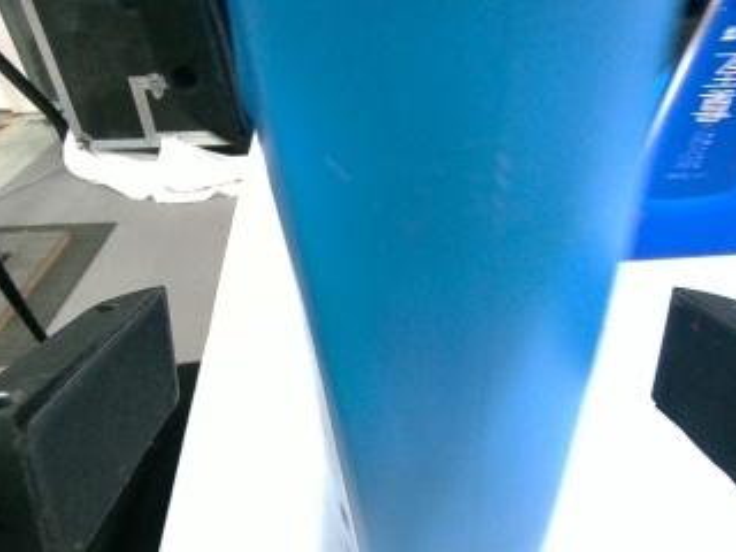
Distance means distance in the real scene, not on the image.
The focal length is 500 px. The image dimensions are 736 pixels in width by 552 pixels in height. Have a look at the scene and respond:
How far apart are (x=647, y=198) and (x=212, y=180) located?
5.480ft

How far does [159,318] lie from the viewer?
87mm

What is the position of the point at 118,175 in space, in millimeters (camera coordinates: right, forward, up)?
(-905, 1805, 363)

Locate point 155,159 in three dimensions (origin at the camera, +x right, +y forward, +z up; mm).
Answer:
(-780, 1828, 427)

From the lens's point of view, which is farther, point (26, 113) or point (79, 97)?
point (26, 113)

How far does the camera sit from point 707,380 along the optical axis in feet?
0.27

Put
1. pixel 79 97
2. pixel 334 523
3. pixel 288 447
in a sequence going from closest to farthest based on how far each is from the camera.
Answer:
pixel 334 523 < pixel 288 447 < pixel 79 97

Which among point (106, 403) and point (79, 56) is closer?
point (106, 403)

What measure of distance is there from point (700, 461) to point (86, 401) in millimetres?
226

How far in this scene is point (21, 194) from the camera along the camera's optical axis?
1.83 metres

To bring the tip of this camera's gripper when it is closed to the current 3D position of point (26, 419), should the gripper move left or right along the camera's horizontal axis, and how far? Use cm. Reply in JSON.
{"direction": "left", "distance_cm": 4.6}

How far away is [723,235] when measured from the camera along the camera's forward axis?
0.983ft

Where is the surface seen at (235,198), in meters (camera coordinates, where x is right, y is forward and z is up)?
(-0.468, 1.771, 0.273)

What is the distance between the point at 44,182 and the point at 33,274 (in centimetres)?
66.2

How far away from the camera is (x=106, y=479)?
70mm

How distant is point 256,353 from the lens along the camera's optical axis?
0.25 m

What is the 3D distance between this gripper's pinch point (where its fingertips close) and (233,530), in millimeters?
127

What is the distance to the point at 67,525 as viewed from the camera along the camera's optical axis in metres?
0.06

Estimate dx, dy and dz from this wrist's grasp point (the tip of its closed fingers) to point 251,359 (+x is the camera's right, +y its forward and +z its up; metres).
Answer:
(-0.067, 0.137, -0.036)

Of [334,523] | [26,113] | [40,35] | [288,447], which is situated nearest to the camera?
[334,523]

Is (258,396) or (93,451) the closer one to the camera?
(93,451)

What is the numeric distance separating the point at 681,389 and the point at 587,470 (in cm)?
12.9

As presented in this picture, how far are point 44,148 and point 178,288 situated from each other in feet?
4.09

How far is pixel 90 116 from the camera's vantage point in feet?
5.77

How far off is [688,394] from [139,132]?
1983mm

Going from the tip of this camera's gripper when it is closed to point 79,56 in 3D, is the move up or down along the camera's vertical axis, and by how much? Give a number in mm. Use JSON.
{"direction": "up", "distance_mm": 733}

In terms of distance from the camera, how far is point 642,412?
8.64 inches
